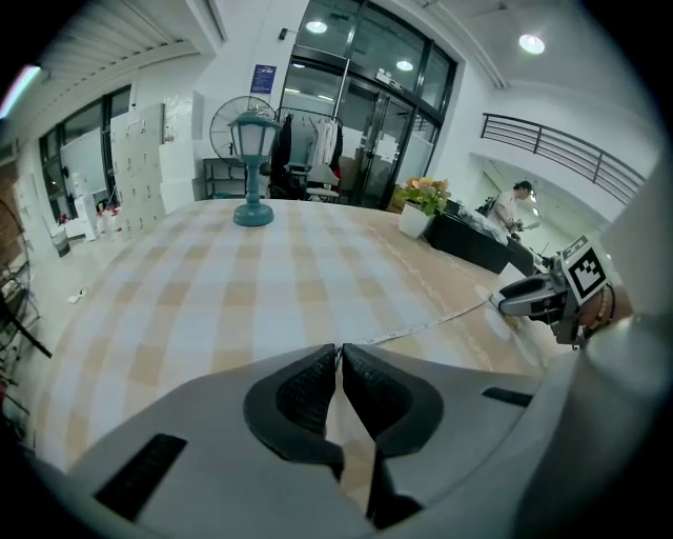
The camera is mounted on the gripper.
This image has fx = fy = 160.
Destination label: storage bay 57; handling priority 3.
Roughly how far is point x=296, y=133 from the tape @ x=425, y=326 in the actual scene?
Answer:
They're about 3.175 m apart.
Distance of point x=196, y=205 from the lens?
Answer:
The depth is 0.281 m.
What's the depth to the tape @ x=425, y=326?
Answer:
It's 0.155 m away.
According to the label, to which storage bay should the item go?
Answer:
Storage bay 57.
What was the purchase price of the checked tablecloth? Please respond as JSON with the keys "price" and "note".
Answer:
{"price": null, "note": "The price cannot be determined from the photo."}
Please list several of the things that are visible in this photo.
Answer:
The photo shows a blue lantern-shaped object, a potted plant with flowers, a fan, a rack of clothes, pale lockers, glass doors and a person in the background.
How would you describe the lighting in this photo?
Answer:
The scene is brightly lit by ceiling lights, while the corners of the image are dark.
